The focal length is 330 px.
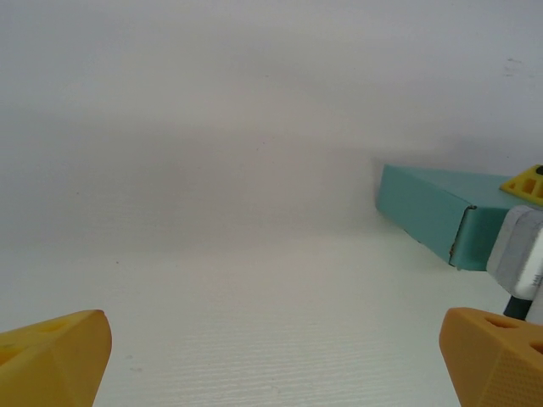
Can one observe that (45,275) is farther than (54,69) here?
No

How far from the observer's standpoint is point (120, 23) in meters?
0.29

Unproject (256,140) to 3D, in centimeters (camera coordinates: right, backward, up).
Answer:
(-1.1, -29.0, 5.5)

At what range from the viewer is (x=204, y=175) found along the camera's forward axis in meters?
0.27

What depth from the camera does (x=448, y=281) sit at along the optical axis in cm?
29.1

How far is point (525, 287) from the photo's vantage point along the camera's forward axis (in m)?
0.15

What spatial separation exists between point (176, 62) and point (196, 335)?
9.02 inches

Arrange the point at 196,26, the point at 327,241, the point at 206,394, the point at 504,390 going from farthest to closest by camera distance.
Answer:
the point at 196,26 → the point at 327,241 → the point at 206,394 → the point at 504,390

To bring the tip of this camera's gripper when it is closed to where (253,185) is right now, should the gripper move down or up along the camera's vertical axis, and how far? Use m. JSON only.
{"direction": "up", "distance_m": 0.050}

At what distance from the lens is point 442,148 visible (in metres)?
0.34

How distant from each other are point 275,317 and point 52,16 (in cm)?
30.8

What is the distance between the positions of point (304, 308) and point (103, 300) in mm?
141

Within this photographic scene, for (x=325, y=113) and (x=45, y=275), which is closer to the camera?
(x=45, y=275)

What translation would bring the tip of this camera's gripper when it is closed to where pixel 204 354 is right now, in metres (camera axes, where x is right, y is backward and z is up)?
(-0.045, -0.130, -0.068)

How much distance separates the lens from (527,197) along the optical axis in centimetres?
19.8

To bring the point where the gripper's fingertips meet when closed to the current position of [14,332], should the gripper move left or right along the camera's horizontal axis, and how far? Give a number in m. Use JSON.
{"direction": "left", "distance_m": 0.061}

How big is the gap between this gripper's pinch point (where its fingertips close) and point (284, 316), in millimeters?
161

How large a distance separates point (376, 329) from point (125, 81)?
28.7 centimetres

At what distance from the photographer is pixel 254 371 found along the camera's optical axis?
22.6 cm

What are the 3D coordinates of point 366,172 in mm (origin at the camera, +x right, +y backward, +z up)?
(90, -308, 29)

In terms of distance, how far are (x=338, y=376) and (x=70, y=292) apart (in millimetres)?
194

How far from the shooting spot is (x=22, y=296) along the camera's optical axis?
0.21m

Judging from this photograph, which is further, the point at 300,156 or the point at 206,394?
the point at 300,156

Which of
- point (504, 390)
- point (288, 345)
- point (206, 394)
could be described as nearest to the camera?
point (504, 390)

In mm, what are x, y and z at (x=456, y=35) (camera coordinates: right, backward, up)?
(234, -410, 209)

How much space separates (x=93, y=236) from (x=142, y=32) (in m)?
0.19

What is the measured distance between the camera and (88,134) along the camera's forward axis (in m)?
0.25
